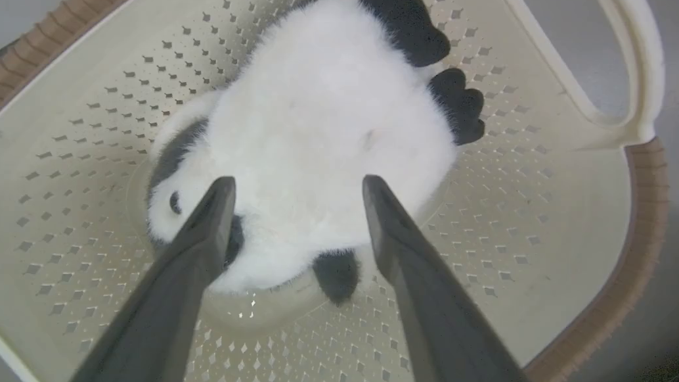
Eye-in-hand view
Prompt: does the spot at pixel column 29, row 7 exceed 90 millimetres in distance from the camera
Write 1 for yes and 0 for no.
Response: 1

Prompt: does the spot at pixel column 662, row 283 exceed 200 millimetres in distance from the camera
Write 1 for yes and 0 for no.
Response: 1

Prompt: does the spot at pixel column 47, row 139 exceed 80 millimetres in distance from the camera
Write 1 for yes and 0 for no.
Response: 1

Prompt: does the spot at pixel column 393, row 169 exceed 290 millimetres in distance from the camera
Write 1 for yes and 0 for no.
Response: 0

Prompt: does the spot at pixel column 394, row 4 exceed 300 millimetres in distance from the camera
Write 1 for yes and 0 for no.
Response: 0

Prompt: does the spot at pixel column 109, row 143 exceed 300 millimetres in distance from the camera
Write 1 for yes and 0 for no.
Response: 0

